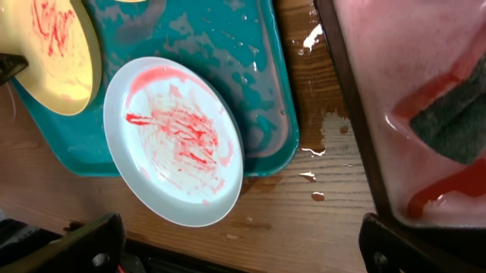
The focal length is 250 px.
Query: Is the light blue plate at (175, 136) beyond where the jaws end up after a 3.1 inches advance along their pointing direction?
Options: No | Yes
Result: Yes
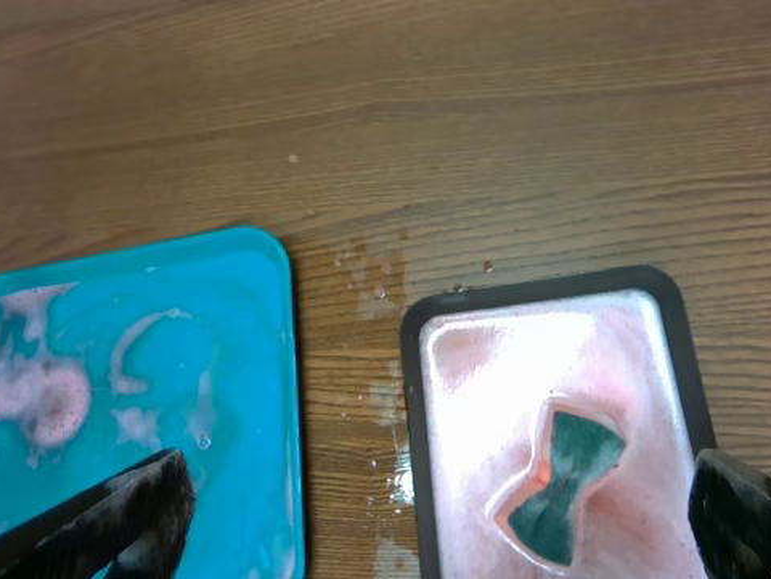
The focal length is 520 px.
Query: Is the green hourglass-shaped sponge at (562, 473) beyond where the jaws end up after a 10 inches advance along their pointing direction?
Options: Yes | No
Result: No
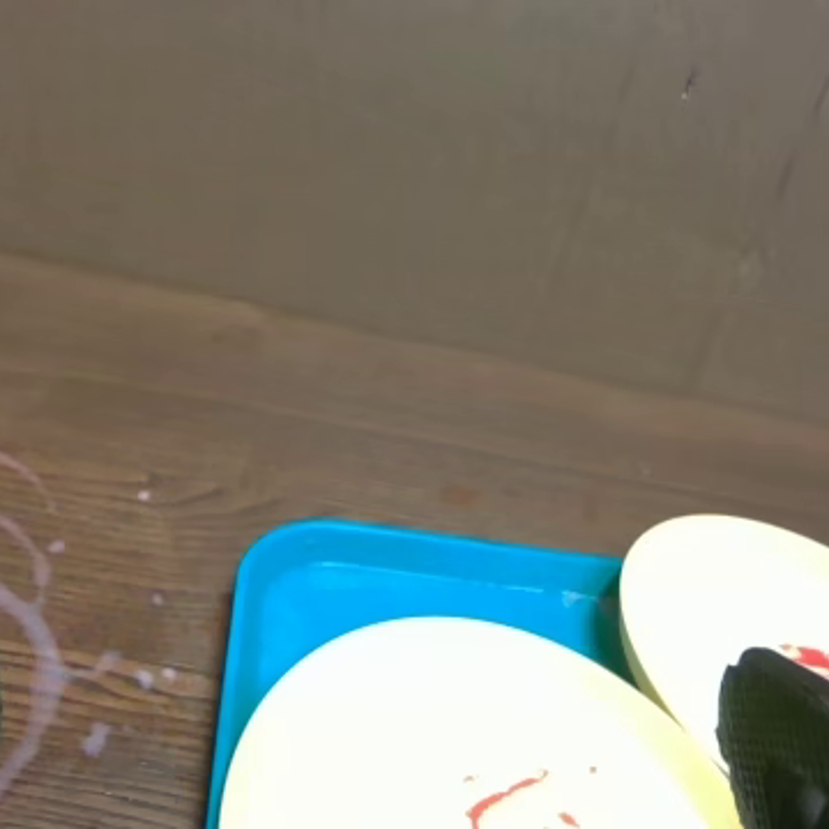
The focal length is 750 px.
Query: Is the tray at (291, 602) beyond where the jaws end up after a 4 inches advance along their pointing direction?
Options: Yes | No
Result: Yes
